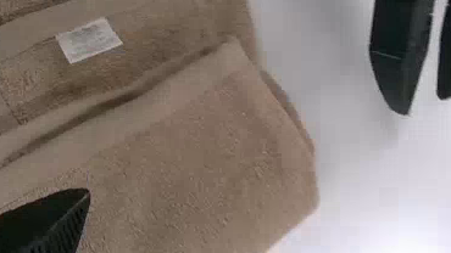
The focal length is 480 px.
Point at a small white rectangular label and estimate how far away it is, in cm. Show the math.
Position in the image: (90, 41)
Edges: (62, 50), (113, 31)
Span in pixels = sqrt((113 - 62)^2 + (50 - 31)^2) = 54 px
Actual span: about 2.9 cm
Depth = focal length * actual span / span in pixels = 480 * 2.9 / 54 = 25.8 cm
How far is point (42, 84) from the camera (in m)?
0.248
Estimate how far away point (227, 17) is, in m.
0.300
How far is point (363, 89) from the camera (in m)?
0.386
